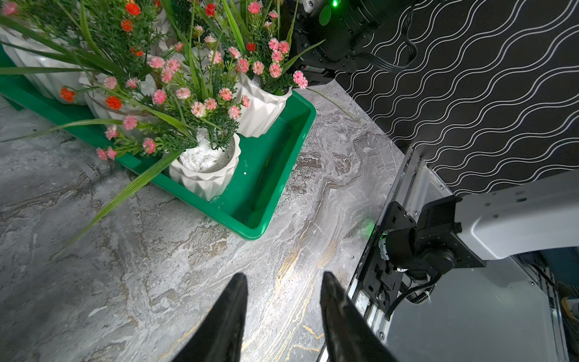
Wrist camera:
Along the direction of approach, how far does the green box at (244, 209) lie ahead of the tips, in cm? 18.7
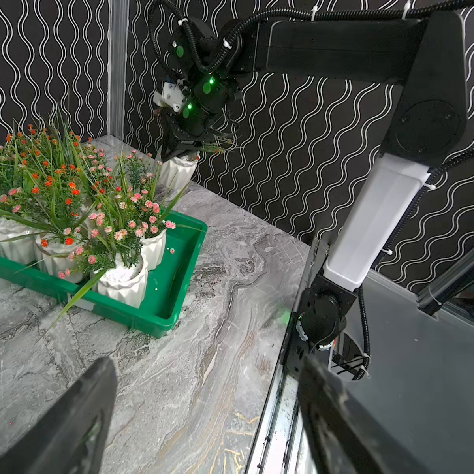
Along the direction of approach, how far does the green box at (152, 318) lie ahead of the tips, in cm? 22.6
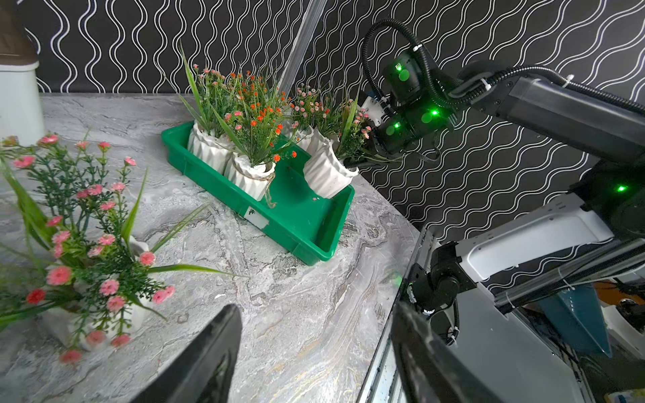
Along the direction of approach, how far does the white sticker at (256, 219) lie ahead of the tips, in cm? 29.4
